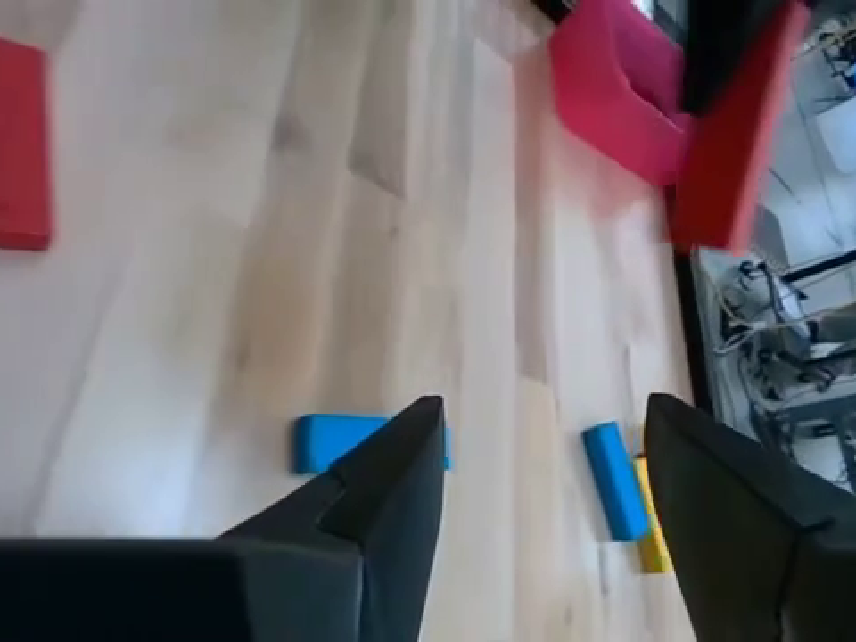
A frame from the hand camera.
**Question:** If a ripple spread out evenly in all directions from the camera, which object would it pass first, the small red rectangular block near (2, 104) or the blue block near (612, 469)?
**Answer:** the small red rectangular block

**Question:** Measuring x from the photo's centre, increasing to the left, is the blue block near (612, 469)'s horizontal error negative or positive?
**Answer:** negative

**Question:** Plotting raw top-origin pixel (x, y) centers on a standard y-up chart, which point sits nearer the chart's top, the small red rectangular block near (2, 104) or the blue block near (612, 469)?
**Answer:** the blue block

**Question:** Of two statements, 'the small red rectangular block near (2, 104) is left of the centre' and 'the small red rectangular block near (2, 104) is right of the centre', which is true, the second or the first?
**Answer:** the first

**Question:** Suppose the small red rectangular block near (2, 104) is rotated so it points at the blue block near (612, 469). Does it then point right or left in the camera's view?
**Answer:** right

